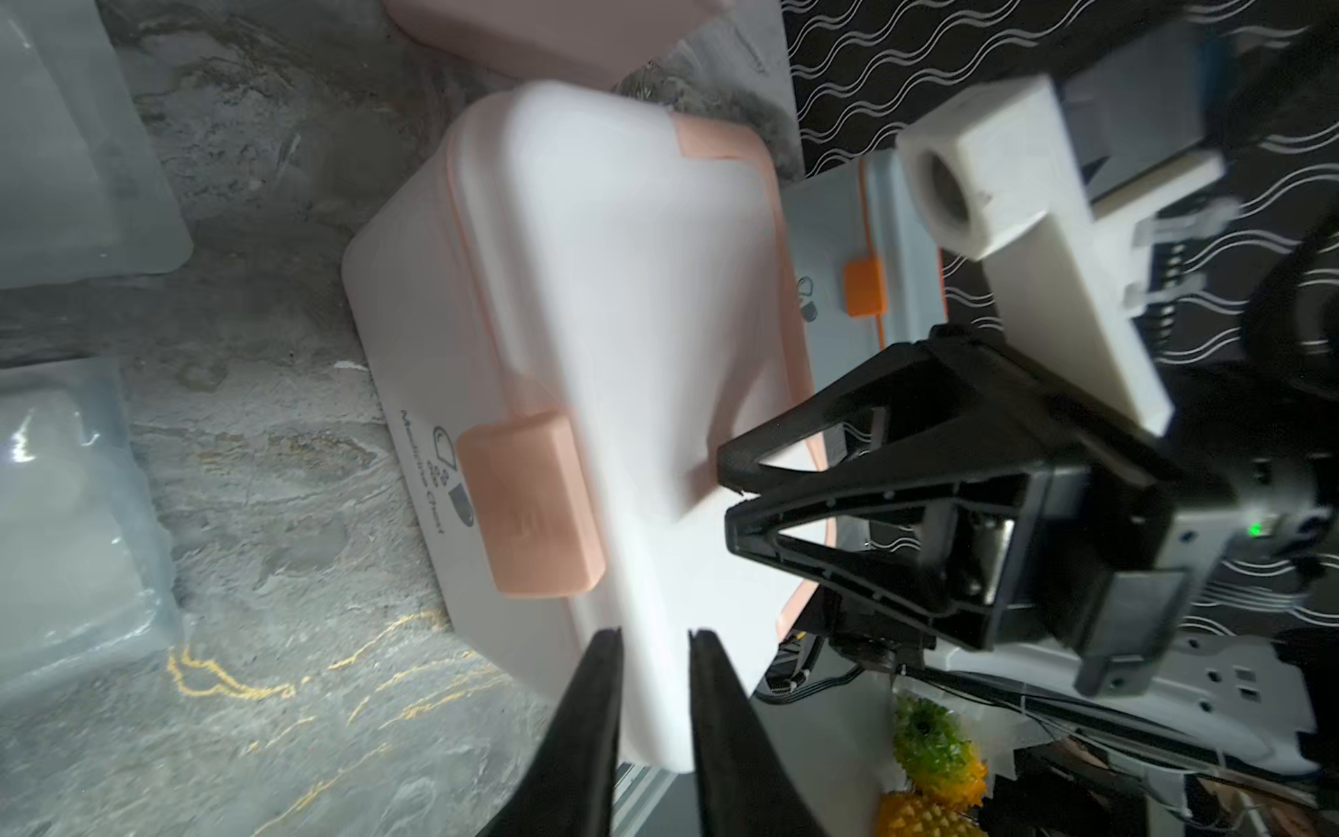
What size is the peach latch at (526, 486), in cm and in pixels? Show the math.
Physical size: about 5.2 cm
Edges: (507, 420), (559, 597)
Apparent size = sqrt((559 - 507)^2 + (597 - 420)^2) = 184 px
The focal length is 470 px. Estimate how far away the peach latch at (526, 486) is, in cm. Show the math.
Distance = focal length * physical size / apparent size = 470 * 5.2 / 184 = 13.3 cm
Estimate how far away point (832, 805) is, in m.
0.563
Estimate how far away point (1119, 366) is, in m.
0.112
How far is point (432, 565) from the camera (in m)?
0.240
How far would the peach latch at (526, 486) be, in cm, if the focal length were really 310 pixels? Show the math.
Distance = focal length * physical size / apparent size = 310 * 5.2 / 184 = 8.8 cm
